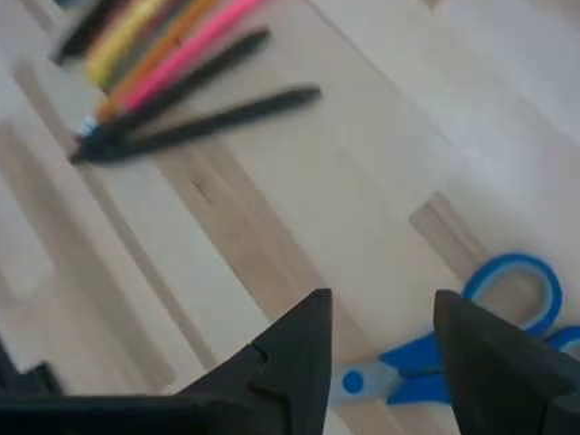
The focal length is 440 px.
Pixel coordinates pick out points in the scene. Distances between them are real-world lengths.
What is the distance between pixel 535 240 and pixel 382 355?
3.68 inches

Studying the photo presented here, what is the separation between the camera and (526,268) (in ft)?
0.647

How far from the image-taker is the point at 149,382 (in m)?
0.251

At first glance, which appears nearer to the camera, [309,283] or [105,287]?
[309,283]

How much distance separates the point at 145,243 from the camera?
0.267 metres

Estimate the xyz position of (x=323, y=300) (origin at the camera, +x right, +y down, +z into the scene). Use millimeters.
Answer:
(8, 18, 96)

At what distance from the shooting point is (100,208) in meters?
0.281

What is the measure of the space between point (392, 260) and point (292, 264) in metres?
0.054

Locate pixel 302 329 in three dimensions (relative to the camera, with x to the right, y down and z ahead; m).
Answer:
(0.003, 0.021, 0.080)

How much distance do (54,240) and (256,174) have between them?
0.135 metres

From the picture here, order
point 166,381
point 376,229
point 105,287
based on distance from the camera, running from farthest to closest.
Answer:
point 105,287 → point 166,381 → point 376,229

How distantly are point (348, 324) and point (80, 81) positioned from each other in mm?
232

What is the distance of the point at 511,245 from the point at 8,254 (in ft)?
0.977

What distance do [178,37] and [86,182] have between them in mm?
106

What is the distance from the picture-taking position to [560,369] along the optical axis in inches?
2.40

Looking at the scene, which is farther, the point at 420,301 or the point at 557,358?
the point at 420,301

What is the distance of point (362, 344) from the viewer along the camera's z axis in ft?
0.715

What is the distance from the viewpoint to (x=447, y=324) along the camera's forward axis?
0.089m

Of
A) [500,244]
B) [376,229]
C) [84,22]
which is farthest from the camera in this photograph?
[84,22]

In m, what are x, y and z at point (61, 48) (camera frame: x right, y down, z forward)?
(-0.145, -0.109, 0.305)

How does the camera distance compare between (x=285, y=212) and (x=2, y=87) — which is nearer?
(x=285, y=212)

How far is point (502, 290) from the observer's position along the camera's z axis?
0.660 ft

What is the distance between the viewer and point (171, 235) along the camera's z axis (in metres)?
0.263
